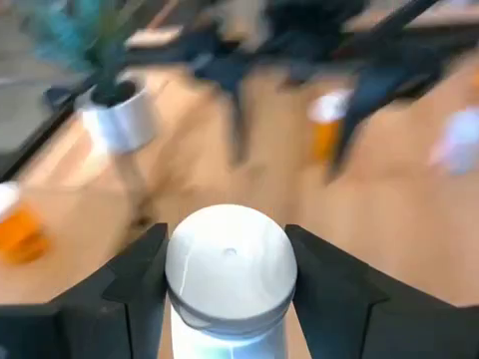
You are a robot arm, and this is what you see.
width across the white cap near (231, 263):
3.6 cm
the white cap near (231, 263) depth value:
8.8 cm
